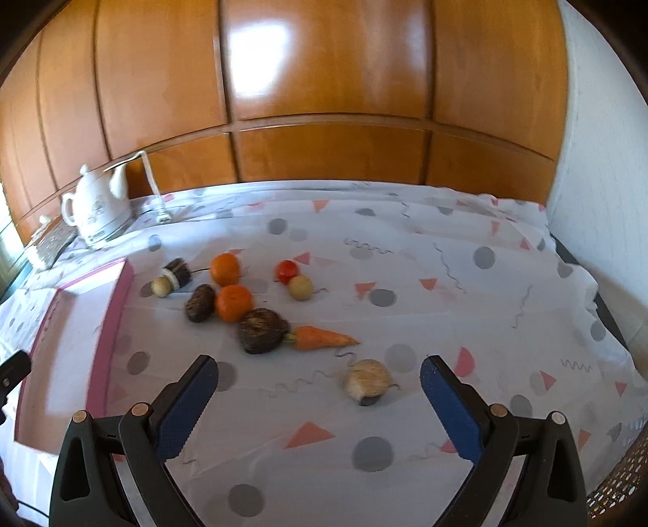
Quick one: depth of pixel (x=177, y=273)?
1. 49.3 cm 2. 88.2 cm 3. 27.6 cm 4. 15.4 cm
3.
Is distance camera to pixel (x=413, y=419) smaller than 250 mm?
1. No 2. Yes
2.
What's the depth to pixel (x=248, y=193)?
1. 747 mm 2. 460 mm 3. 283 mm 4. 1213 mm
2.
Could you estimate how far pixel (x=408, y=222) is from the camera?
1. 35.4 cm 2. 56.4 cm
1.
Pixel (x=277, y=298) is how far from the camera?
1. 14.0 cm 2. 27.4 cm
2.
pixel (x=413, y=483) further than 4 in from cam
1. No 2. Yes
2.
